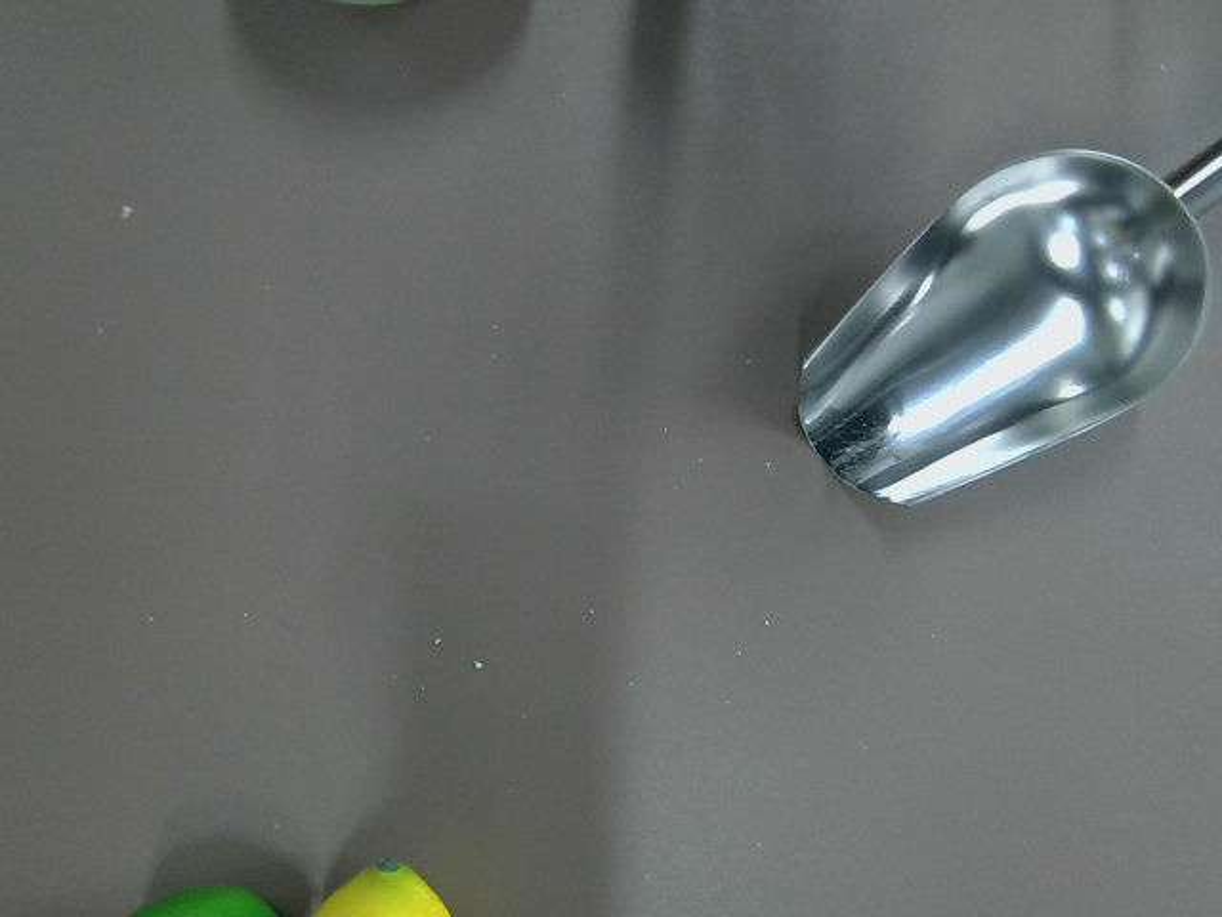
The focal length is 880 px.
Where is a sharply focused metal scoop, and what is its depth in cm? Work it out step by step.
Position in the image: (1045, 300)
Opposite edges: (970, 190), (1077, 432)
Apparent span = √((1077 - 970)² + (432 - 190)²) = 265 px
Real span ≈ 9.7 cm
Distance from the camera = focal length · real span / apparent span = 880 · 9.7 / 265 = 32.2 cm
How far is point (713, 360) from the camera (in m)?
0.361
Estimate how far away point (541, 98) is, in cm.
37.2
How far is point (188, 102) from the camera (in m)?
0.384
